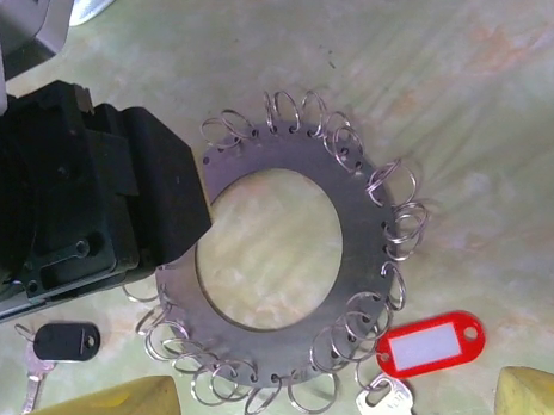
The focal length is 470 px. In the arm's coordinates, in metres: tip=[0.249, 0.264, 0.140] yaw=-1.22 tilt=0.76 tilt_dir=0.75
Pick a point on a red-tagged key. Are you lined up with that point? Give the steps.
Red-tagged key: pixel (448, 340)
Where the gripper would land if lowered straight down: (434, 358)
Gap right in the image ~ 0.007 m
Gap up in the image ~ 0.007 m
Image right, in the arm's axes = (cos(yaw), sin(yaw)) = (cos(-1.22), sin(-1.22)) = (0.344, -0.939)
Image up, in the arm's axes = (-sin(yaw), cos(yaw)) = (0.939, 0.344)
Move = gap right * image right + gap up * image up = 0.007 * (0.344, -0.939) + 0.007 * (0.939, 0.344) = (0.009, -0.004) m
New position = tip + move = (0.249, 0.264) + (0.009, -0.004) = (0.258, 0.260) m
Length of the move = sqrt(0.009**2 + (-0.004)**2) = 0.010 m
Lined up (within 0.02 m)? 0.010 < 0.02, so yes
